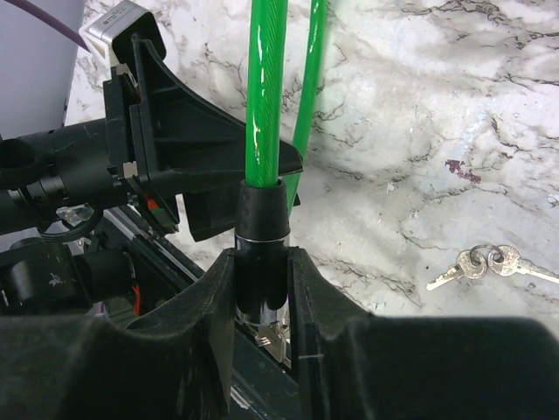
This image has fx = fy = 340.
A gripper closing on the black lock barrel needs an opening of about 19 mm.
